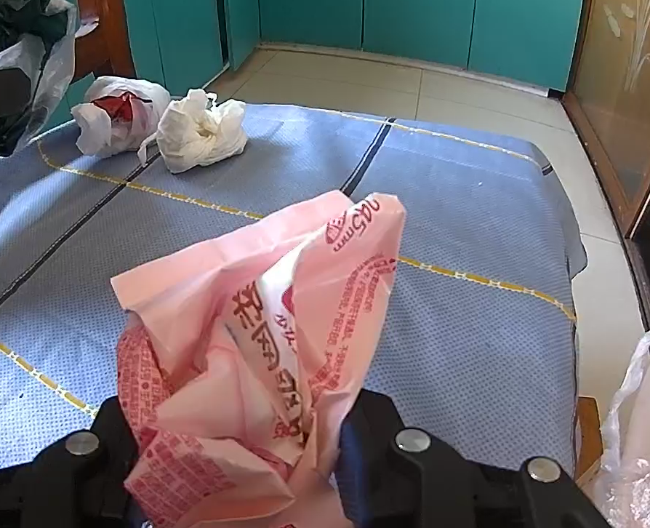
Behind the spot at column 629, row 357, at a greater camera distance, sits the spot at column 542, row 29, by 63.7 cm.
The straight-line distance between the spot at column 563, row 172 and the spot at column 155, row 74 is 119.3 cm.
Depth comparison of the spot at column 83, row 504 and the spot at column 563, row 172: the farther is the spot at column 563, row 172.
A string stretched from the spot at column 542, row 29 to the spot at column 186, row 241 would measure 166.9 cm.
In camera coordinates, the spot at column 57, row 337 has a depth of 20.9 cm.
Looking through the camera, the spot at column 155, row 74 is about 106.1 cm away.
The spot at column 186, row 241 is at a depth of 26.7 cm.
